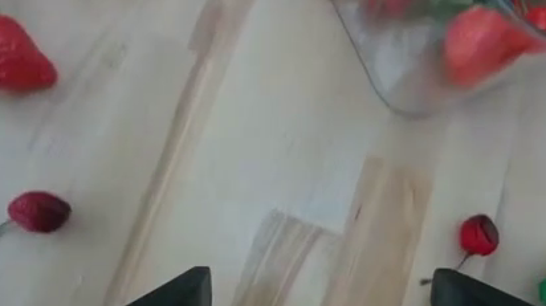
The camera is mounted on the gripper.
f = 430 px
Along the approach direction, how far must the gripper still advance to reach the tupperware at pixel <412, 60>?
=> Roughly 17.5 cm ahead of the tips.
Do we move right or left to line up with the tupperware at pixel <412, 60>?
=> Looks like right.
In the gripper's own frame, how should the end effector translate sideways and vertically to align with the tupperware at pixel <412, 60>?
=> Shift 6.6 cm to the right and 5.3 cm up.
